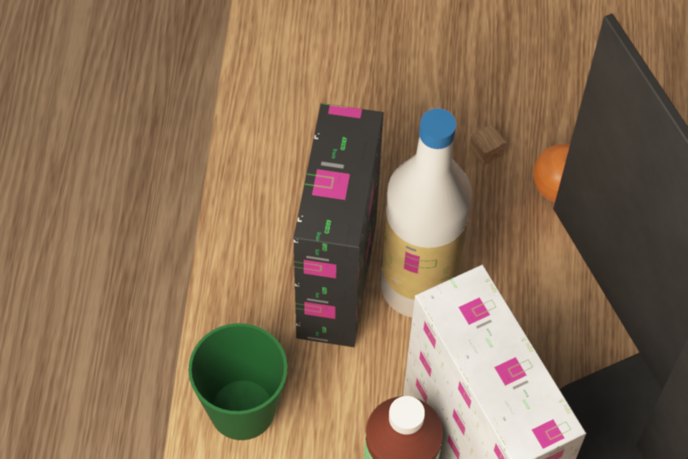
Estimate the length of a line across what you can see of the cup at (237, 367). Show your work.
True span ≈ 10.6 cm
Opposite edges: (215, 329), (269, 424)
Apparent span = sqrt((269 - 215)^2 + (424 - 329)^2) = 109 px
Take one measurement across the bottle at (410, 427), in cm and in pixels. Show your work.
True span ≈ 6.6 cm
Opposite edges: (366, 427), (441, 427)
Apparent span = 441 - 366 = 75 px
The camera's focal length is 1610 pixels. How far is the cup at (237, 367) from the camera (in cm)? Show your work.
Depth = focal length * true span / apparent span = 1610 * 10.6 / 109 = 156.6 cm
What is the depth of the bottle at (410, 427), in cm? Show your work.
Depth = focal length * true span / apparent span = 1610 * 6.6 / 75 = 141.7 cm
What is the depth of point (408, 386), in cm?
151.6
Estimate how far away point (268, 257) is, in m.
1.621
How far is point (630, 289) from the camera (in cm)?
145.6
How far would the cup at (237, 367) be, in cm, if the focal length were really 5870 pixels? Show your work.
Depth = focal length * true span / apparent span = 5870 * 10.6 / 109 = 570.8 cm
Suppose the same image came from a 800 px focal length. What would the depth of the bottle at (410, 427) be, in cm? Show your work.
Depth = focal length * true span / apparent span = 800 * 6.6 / 75 = 70.4 cm
